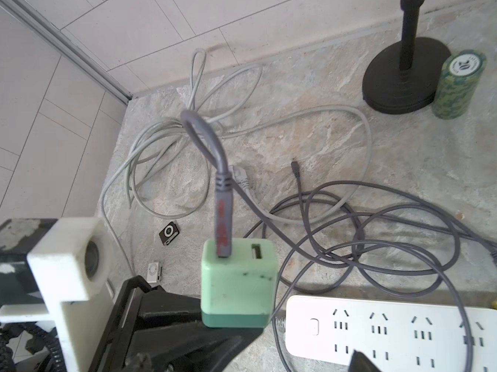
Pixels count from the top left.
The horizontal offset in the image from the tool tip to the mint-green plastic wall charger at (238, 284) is 0.006 m left.
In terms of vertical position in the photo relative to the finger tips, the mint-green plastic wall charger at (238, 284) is further up.
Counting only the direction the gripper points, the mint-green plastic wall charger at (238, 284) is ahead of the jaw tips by 0.046 m.
